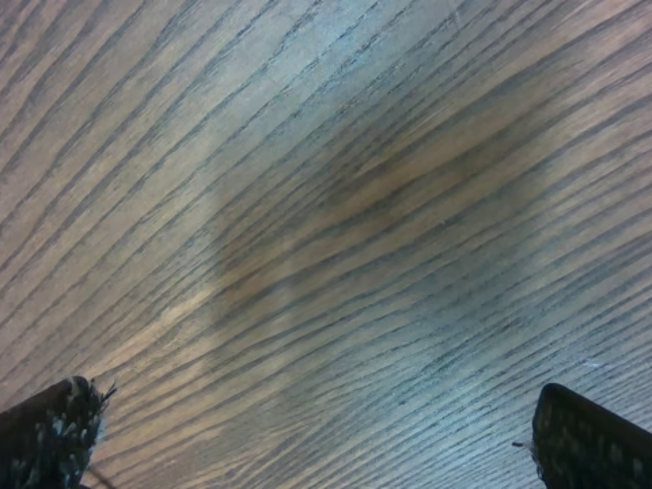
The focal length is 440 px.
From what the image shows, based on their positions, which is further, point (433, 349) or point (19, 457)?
point (433, 349)

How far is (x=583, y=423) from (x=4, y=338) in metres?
0.21

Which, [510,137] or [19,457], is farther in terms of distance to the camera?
[510,137]

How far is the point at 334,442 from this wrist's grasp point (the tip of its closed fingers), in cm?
9.8

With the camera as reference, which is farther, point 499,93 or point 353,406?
point 353,406

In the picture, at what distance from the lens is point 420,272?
156 mm

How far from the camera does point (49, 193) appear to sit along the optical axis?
166mm

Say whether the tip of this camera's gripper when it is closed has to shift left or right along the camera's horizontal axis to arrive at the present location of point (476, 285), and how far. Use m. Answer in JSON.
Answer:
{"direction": "right", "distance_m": 0.053}

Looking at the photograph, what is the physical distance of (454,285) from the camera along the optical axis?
15.6 centimetres

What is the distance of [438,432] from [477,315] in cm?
5.2

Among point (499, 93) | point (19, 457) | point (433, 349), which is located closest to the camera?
point (19, 457)

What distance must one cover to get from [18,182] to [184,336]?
0.283 ft

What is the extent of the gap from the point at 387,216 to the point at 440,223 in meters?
0.02

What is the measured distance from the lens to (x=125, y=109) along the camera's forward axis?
0.15 metres

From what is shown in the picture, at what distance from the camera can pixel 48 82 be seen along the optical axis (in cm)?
15.4

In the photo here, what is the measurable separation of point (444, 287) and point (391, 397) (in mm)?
50

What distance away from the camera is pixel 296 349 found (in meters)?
0.17

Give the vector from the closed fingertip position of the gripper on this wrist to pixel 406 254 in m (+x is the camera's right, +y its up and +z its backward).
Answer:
(0.029, 0.031, -0.060)

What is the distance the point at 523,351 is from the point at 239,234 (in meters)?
0.11

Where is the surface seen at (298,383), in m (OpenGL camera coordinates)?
(-0.011, -0.055, -0.175)

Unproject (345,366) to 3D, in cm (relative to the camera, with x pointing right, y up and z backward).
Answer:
(0.8, -4.7, -17.0)

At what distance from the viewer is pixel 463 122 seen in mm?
140

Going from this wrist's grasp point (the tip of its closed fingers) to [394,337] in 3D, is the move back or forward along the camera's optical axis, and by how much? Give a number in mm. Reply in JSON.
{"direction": "forward", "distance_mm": 70}

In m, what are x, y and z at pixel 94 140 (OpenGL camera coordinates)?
(-0.084, 0.038, -0.158)

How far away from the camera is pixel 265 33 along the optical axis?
0.462 feet

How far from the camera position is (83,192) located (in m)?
0.16

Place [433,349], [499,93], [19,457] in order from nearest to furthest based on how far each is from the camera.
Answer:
[19,457]
[499,93]
[433,349]
